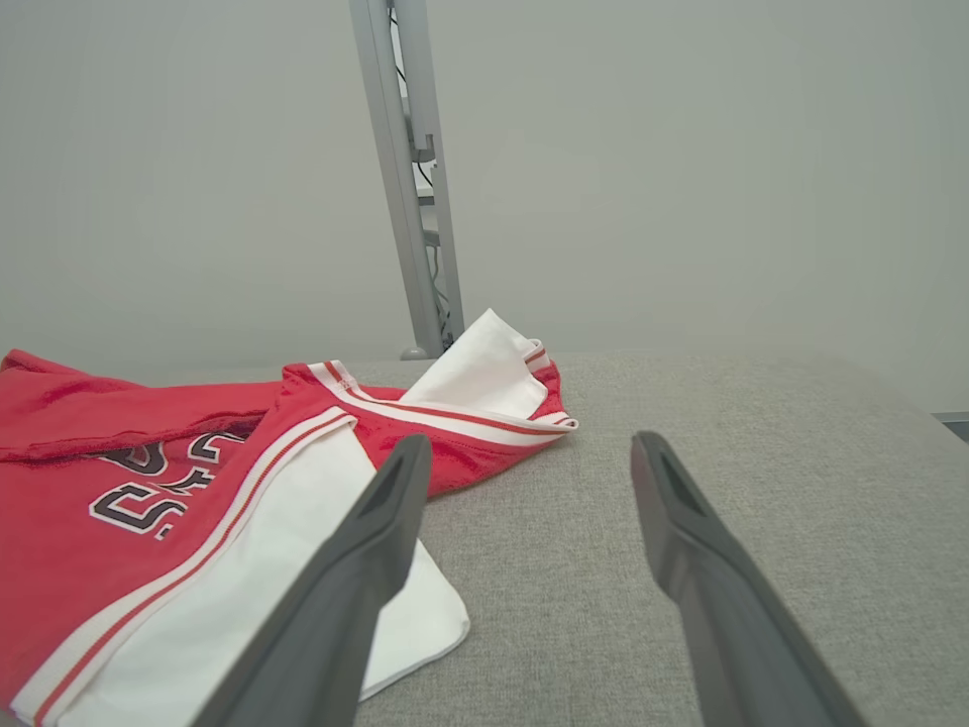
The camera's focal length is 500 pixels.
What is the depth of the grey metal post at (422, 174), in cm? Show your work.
True size ≈ 7.2 cm
Opposite edges: (383, 180), (445, 171)
Size in the image = √((445 − 383)² + (180 − 171)²) = 63 px
Depth = focal length × true size / size in the image = 500 × 7.2 / 63 = 57.1 cm
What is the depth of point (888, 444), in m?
0.28
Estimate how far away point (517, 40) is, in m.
0.51
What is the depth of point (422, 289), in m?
0.65
